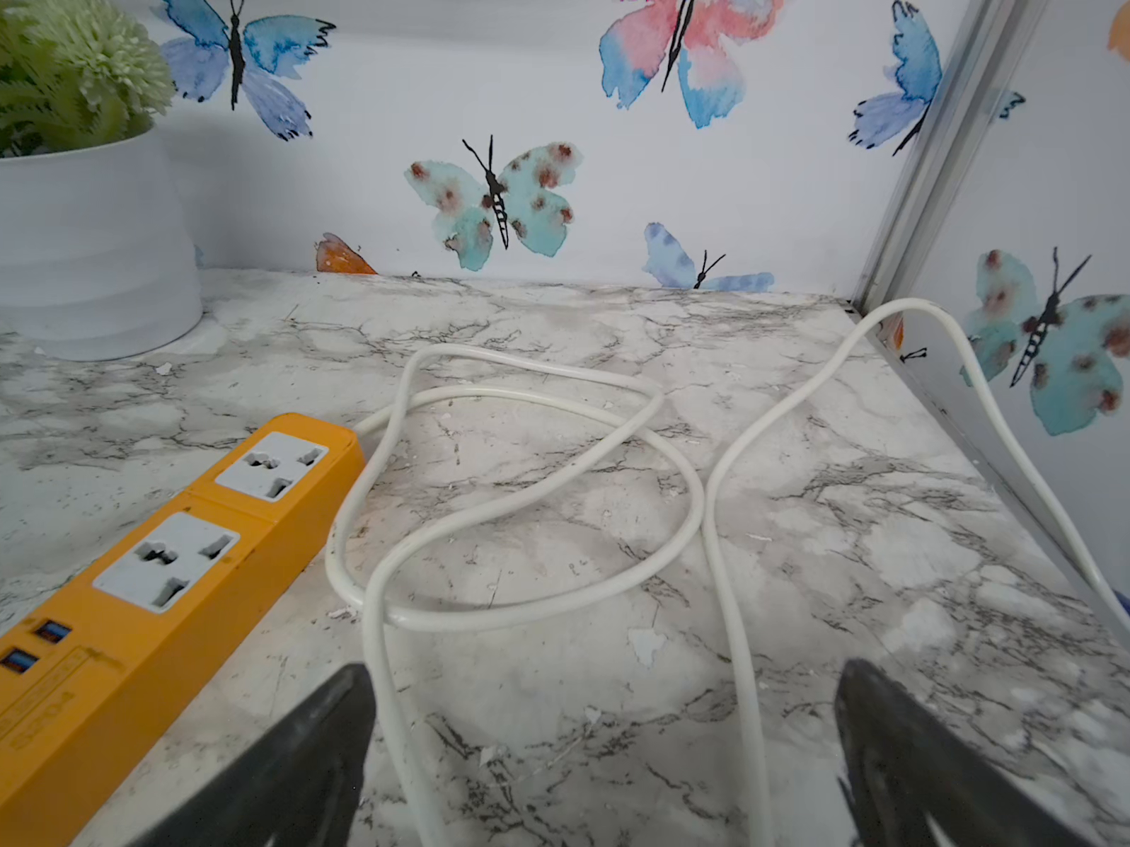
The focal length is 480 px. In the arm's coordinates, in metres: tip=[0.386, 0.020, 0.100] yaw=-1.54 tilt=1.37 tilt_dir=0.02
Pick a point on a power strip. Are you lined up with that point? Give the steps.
Power strip: at (39, 727)
Spot straight below the gripper: (577, 831)
Gap right in the image ≈ -0.153 m
Gap up in the image ≈ 0.011 m
Image right, in the arm's axes = (cos(yaw), sin(yaw)) = (cos(-1.54), sin(-1.54)) = (0.031, -1.000)
Image up, in the arm's axes = (-sin(yaw), cos(yaw)) = (1.000, 0.031)
Move = gap right · image right + gap up · image up = -0.153 · (0.031, -1.000) + 0.011 · (1.000, 0.031) = (0.006, 0.153) m
Target = tip + move = (0.386, 0.020) + (0.006, 0.153) = (0.392, 0.173) m
Distance to move = √(0.006² + 0.153²) = 0.153 m
Lined up (within 0.02 m)? 0.153 ≥ 0.02, so no
